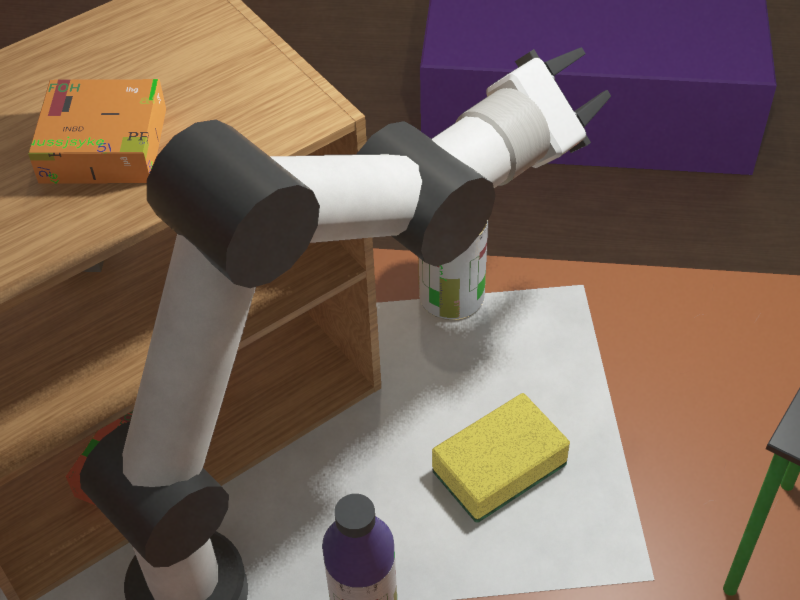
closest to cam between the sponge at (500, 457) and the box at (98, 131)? the box
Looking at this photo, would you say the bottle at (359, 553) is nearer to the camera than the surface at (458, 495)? yes
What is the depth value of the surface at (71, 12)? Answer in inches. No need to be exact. roughly 112 in
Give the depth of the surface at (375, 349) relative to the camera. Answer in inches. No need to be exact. roughly 45 in
